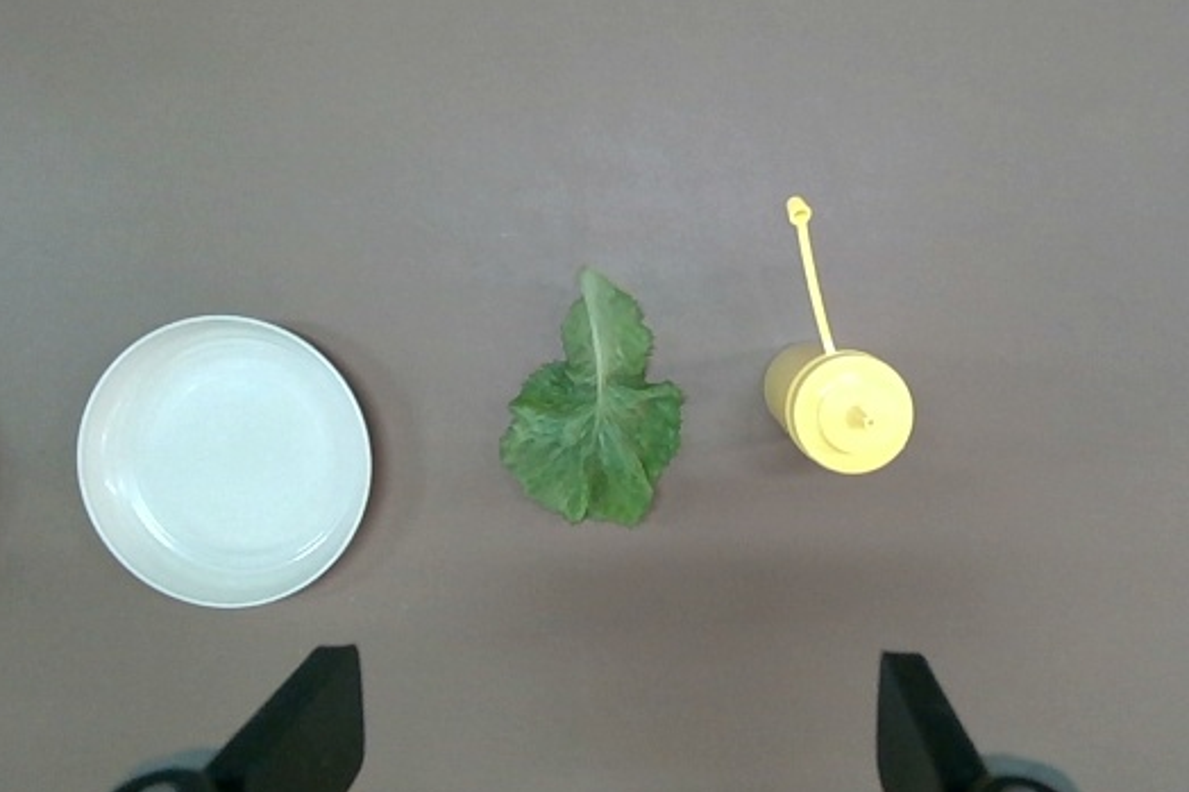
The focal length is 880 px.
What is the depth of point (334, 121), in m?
0.601
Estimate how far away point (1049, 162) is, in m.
0.604
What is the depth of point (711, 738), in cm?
62.2
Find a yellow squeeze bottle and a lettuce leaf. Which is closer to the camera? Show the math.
Yellow squeeze bottle: at (845, 407), depth ≈ 43.8 cm
Lettuce leaf: at (593, 436), depth ≈ 59.4 cm
Depths: 43.8 < 59.4
Closer: yellow squeeze bottle
